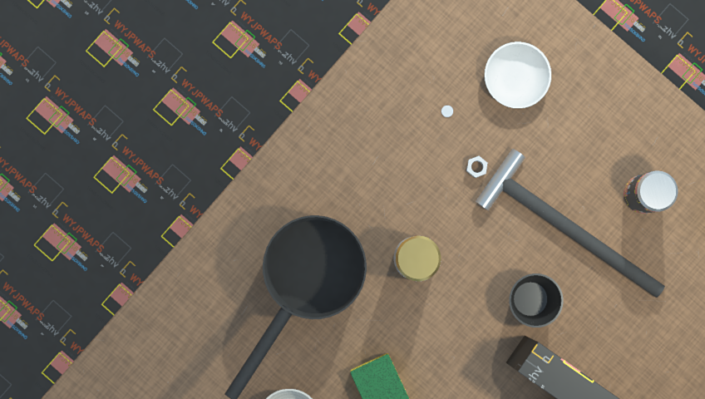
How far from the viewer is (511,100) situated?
2374 mm

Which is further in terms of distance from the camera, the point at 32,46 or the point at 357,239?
the point at 32,46

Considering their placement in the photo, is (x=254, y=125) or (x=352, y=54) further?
(x=254, y=125)

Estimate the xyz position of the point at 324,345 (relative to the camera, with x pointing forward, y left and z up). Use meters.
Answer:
(2.370, 0.047, -0.247)

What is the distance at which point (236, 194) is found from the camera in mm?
2380

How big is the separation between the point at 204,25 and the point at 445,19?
2.803 ft

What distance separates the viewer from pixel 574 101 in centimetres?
238.6

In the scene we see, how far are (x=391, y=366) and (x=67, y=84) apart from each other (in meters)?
1.150

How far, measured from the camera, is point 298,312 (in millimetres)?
2310

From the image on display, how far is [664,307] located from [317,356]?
0.595m

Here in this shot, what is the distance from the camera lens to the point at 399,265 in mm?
2265

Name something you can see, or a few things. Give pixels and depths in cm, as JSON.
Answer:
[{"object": "pot", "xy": [306, 279], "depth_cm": 237.0}, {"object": "nut", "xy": [471, 171], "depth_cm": 236.4}]

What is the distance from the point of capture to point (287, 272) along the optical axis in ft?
7.779

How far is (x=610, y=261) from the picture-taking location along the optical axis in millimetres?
2352

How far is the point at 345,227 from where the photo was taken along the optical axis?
2.283m

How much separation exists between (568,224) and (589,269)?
91 mm

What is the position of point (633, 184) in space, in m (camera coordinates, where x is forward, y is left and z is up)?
(2.299, -0.463, 0.024)

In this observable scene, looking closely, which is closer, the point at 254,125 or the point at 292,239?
the point at 292,239
